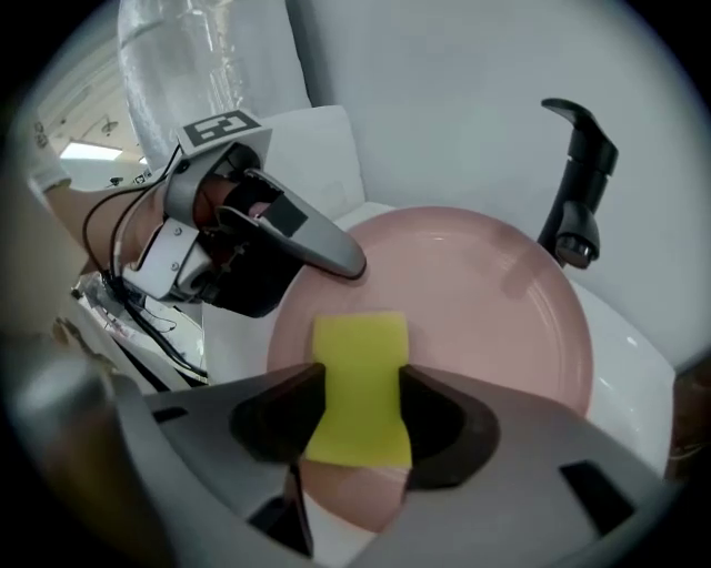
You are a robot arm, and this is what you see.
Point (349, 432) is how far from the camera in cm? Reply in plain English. 8.5 centimeters, roughly.
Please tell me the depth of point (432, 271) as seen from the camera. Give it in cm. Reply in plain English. I'd say 14.2 centimeters.
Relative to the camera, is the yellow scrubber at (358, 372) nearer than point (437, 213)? yes
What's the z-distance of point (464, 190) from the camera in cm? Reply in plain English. Depth: 23.4 centimeters.
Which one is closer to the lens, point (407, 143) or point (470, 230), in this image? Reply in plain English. Point (470, 230).
